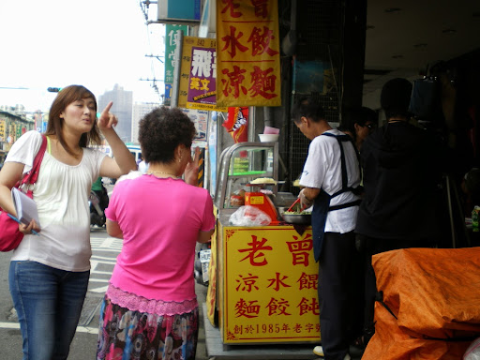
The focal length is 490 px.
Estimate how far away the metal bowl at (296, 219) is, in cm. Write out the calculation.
Endpoints: (281, 217), (311, 219)
Actual size ≈ 23.9 cm
Apparent size = √((311 − 281)² + (219 − 217)²) = 30 px
Distance = focal length × actual size ÷ apparent size = 490 × 23.9 ÷ 30 = 390.4 cm
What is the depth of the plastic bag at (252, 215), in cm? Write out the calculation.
Endpoints: (229, 218), (271, 218)
Actual size ≈ 34.3 cm
Apparent size = 271 − 229 = 42 px
Distance = focal length × actual size ÷ apparent size = 490 × 34.3 ÷ 42 = 400.2 cm
